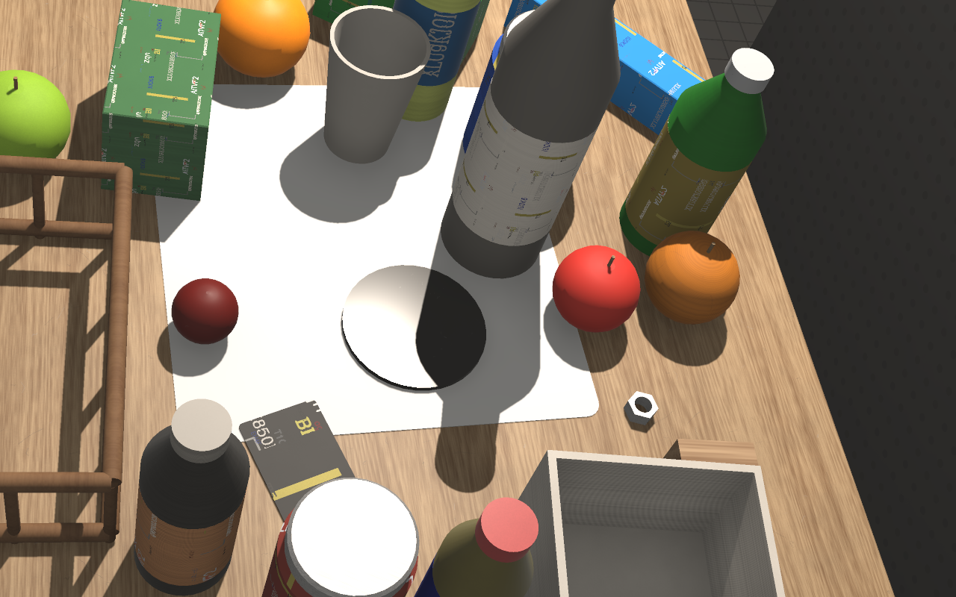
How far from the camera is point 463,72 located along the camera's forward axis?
1.071 meters

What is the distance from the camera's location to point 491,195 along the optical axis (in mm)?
890

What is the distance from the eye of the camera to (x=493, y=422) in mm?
887

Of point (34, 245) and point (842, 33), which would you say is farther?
point (842, 33)

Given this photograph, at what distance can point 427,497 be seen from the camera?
84.4cm

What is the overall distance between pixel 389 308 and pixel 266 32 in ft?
0.743

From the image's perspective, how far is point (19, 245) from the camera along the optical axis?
2.882ft

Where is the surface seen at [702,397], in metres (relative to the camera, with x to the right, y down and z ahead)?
(0.160, 0.071, 0.942)

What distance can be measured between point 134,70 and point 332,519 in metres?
0.367

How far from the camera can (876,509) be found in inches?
51.01

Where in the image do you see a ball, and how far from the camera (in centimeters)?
(205, 311), 83.7 centimeters

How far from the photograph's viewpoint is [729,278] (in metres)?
0.937

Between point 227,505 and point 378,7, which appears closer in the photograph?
point 227,505

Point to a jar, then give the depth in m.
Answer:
[345, 544], 0.678 m

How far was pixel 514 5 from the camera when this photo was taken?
1092mm

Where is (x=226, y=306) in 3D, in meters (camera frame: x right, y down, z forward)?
(-0.160, 0.005, 0.844)

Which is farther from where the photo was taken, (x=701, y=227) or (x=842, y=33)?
(x=842, y=33)

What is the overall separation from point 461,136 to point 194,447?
17.42 inches

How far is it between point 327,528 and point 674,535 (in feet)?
0.923
